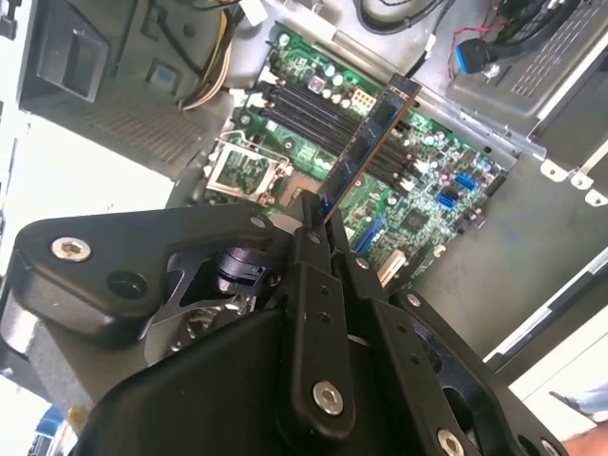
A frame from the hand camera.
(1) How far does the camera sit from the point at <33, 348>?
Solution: 68 millimetres
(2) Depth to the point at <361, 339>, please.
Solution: 91 millimetres
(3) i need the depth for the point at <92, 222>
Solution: 79 millimetres
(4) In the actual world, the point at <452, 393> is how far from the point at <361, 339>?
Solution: 29 millimetres
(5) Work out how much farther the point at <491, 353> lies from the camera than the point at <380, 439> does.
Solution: 190 millimetres
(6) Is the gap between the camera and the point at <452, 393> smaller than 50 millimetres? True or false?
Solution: false
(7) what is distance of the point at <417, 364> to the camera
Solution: 79 millimetres
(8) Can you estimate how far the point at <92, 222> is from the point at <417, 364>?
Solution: 75 millimetres
